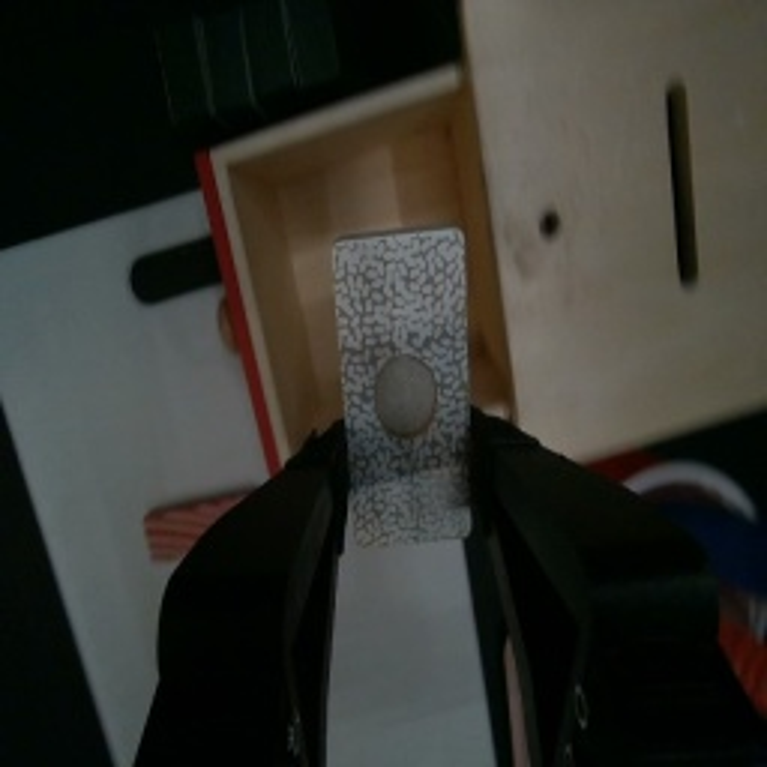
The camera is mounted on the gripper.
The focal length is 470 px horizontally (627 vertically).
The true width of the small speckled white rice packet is 34 millimetres.
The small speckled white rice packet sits 132 millimetres from the camera.
